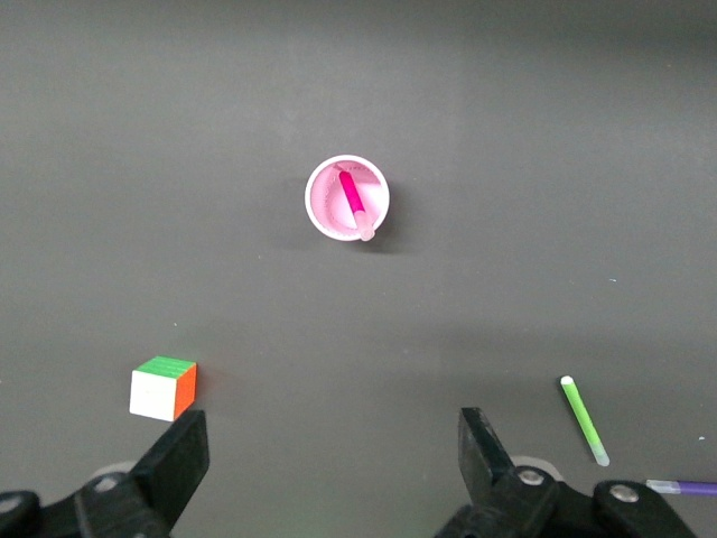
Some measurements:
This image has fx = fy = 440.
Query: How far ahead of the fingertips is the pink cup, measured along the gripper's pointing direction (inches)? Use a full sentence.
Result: The approach-axis offset between the TCP and the pink cup is 15.1 inches.
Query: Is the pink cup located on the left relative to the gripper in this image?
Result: yes
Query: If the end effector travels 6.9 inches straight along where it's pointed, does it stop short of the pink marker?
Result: yes
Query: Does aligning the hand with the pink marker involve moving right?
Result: yes
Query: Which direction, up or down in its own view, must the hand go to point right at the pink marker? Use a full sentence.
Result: In the wrist camera image, pointing straight at the pink marker requires the gripper to move up.
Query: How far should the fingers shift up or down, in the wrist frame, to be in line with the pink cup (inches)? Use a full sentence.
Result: In the eye-in-hand camera, the up/down gap between the gripper's aim and the pink cup is 4.6 inches up.
